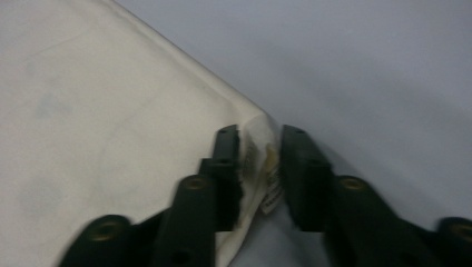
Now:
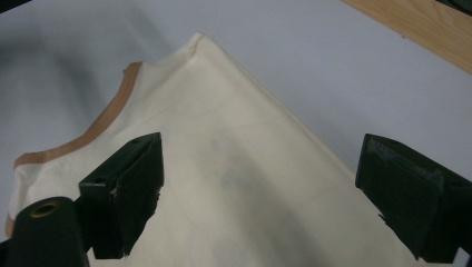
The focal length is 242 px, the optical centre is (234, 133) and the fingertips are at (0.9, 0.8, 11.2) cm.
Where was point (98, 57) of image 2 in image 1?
out of view
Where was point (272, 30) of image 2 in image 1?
out of view
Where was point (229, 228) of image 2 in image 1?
[40, 166]
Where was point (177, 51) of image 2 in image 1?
out of view
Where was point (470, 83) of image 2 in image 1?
out of view
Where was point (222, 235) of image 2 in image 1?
[30, 175]
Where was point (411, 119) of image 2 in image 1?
out of view
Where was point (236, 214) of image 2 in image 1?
[51, 146]
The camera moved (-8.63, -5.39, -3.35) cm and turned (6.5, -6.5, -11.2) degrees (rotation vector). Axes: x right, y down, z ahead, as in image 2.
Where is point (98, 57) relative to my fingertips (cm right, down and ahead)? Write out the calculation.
Match in image 1: out of view, so can't triangulate
Depth: about 28.2 cm
Right of the camera: about -16.0 cm
Down from the camera: about -9.0 cm
From the fingertips = (right, down, depth) - fingertips = (-16.0, -9.0, 28.2) - (0.9, 0.8, 11.2) = (-16.9, -9.8, 17.0) cm
Would closing now pinch that exact spot? no
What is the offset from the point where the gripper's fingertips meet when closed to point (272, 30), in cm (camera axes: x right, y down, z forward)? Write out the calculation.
Match in image 1: out of view, so can't triangulate
Depth: about 26.3 cm
Right of the camera = (x - centre x) * depth / focal length = (272 - 234) * 26.3 / 242 = 4.1 cm
Down from the camera = (y - centre y) * depth / focal length = (30 - 133) * 26.3 / 242 = -11.2 cm
From the fingertips = (right, down, depth) - fingertips = (4.1, -11.2, 26.3) - (0.9, 0.8, 11.2) = (3.2, -12.0, 15.1) cm
Would closing now pinch that exact spot? no
